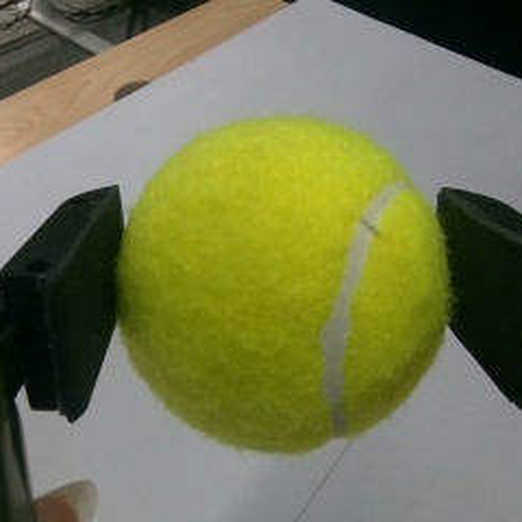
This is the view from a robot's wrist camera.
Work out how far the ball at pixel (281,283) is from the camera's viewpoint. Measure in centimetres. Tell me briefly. Seen from the camera, the ball at pixel (281,283) lies at a depth of 8.1 cm.
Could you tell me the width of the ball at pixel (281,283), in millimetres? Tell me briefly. A gripper closing on the ball at pixel (281,283) needs an opening of about 66 mm.
